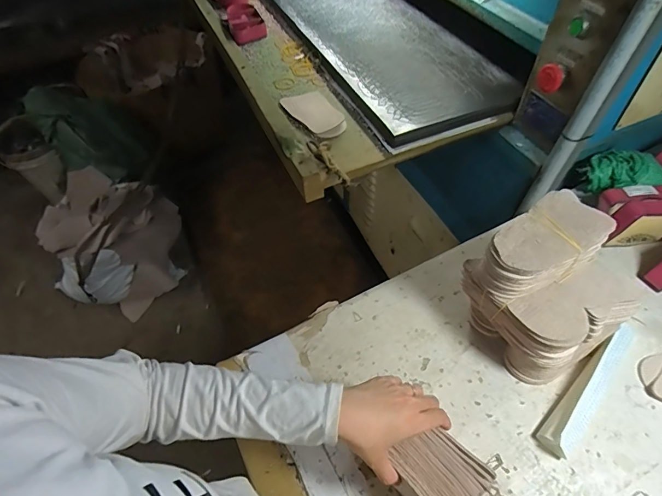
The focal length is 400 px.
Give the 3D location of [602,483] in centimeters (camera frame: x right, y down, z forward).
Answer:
(31.3, 27.1, 46.1)

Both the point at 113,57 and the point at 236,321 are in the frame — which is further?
the point at 113,57

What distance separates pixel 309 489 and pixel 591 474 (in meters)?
0.330

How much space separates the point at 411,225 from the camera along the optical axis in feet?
3.915

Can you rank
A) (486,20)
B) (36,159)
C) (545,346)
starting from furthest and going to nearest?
1. (36,159)
2. (486,20)
3. (545,346)

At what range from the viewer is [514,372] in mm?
535

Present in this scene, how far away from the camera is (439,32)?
2.851ft

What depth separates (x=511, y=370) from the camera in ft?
1.761

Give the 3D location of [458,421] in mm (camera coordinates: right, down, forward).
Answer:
(162, 222, 510)

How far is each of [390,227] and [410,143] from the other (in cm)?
70.0

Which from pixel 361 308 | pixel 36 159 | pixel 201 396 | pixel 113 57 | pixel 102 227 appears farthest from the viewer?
pixel 113 57

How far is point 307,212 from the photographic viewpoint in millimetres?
1744

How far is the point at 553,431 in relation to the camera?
475mm

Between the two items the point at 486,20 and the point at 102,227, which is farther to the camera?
the point at 102,227

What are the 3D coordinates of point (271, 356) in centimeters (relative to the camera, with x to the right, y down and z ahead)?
(-8.6, 15.7, 57.8)

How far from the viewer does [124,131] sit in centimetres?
154.8

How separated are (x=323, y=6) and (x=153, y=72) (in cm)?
155.9

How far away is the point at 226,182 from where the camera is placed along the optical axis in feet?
5.924

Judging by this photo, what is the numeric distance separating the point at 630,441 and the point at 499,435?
0.153 metres

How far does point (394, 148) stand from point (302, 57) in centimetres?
35.5

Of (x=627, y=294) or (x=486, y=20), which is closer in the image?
(x=627, y=294)

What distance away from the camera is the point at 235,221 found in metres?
1.740

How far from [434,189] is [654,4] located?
0.530 meters
